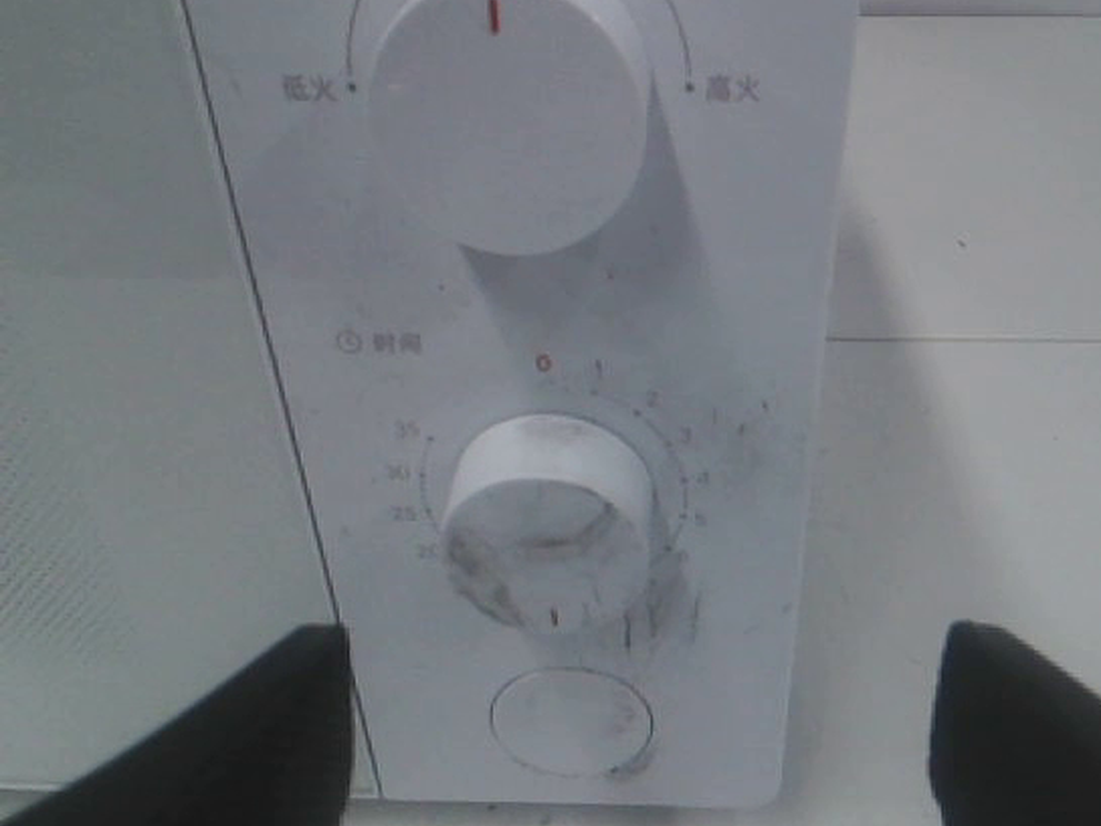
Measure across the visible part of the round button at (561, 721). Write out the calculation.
Physical span ≈ 3.5 cm
Edges: (491, 721), (651, 721)
Span in the image = 651 - 491 = 160 px
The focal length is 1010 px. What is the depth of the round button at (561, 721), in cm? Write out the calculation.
Depth = focal length · physical span / span in the image = 1010 · 3.5 / 160 = 22.1 cm
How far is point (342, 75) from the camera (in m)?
0.146
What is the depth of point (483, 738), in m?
0.225
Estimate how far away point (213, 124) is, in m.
0.150
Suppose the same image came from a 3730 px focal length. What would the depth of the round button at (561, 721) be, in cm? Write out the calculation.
Depth = focal length · physical span / span in the image = 3730 · 3.5 / 160 = 81.6 cm
